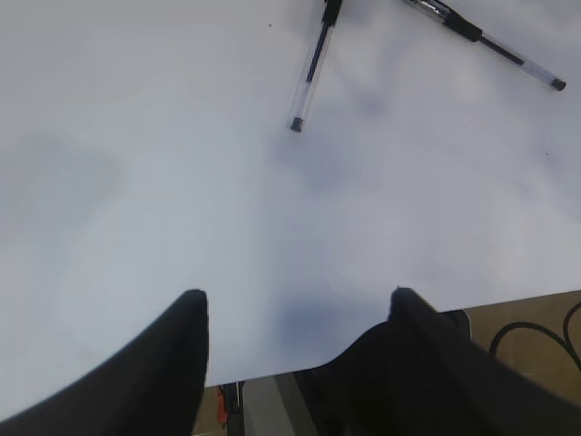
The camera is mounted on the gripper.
pixel 30,301 range from camera:
29.3 centimetres
3D dist pixel 534,257 to pixel 124,120:
32.7 centimetres
pixel 124,120 z-depth:
30.7 centimetres
farther of pixel 149,305 and pixel 444,356:
pixel 149,305
